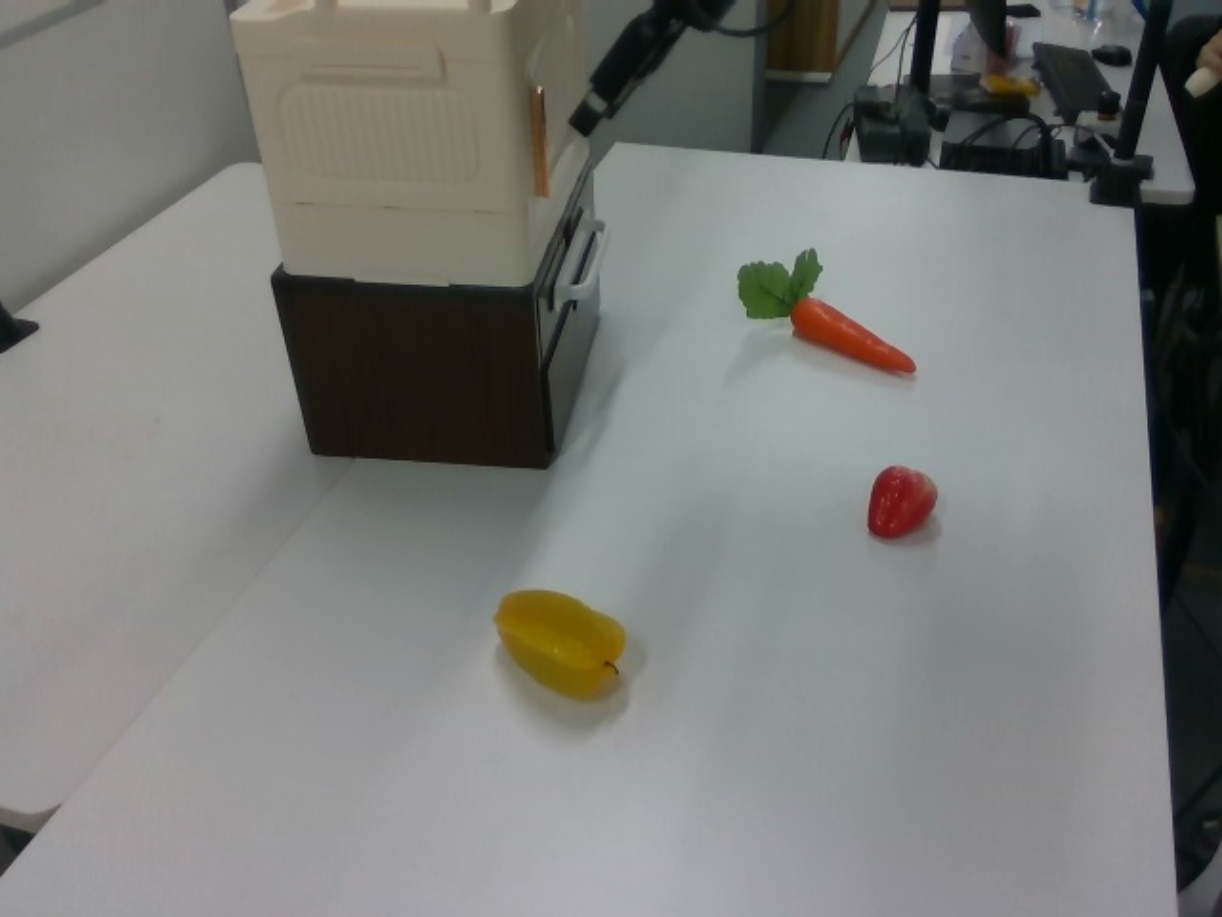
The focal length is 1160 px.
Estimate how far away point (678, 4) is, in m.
0.918
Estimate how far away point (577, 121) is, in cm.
97.0
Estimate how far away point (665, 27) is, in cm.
92.9
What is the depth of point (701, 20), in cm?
92.8
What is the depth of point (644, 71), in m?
0.951
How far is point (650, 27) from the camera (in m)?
0.924
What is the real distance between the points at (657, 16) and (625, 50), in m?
0.040
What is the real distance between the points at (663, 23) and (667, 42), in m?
0.026
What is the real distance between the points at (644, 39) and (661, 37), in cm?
3.1
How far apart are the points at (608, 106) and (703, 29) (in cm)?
9.7
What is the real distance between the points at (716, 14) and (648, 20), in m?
0.056
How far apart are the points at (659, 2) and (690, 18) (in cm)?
2.7
